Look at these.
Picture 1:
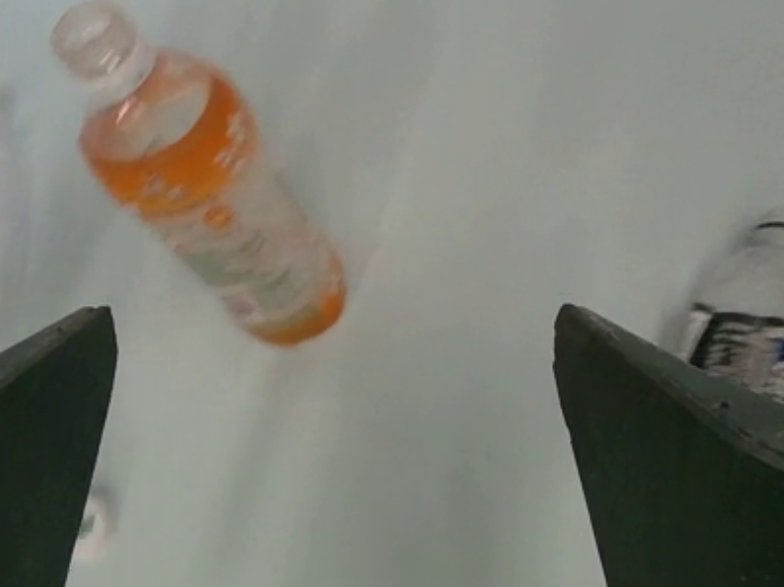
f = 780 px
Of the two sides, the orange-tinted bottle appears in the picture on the left.
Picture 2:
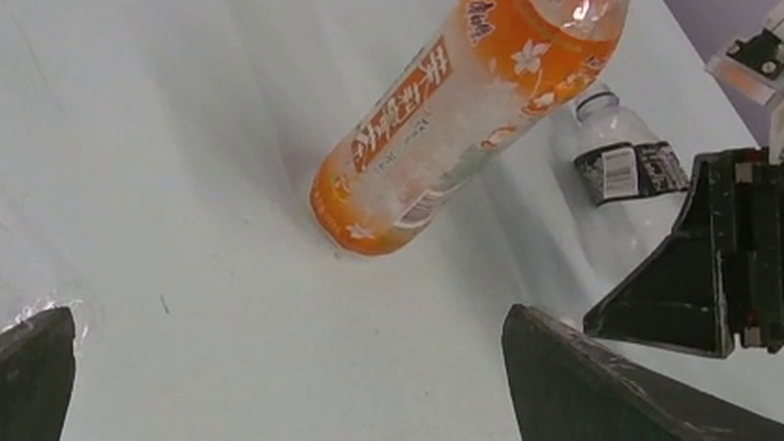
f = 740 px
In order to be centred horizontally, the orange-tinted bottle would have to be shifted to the left.
